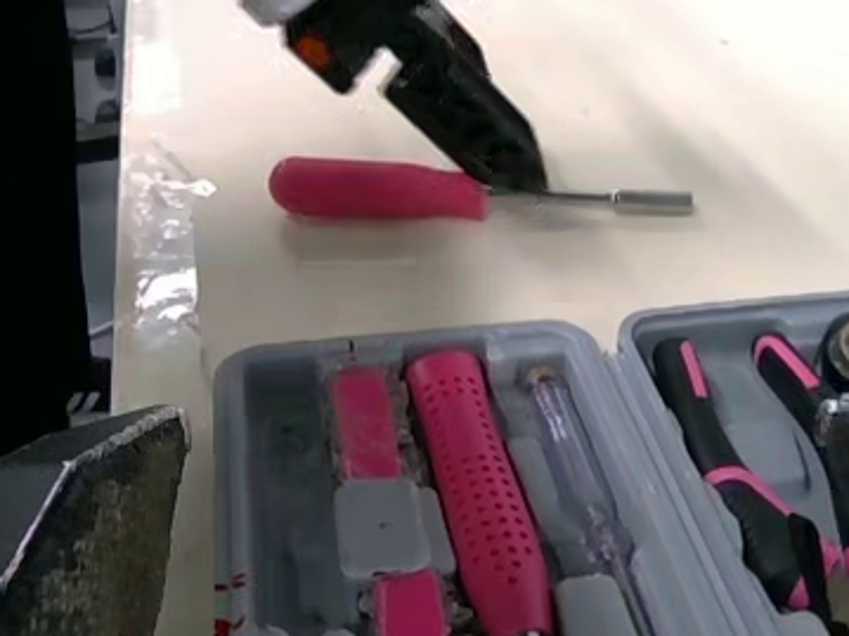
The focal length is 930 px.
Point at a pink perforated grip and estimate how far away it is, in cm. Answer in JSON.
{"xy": [502, 568], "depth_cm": 22.9}
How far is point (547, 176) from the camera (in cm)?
38.4
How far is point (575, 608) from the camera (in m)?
0.225
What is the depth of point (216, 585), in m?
0.227
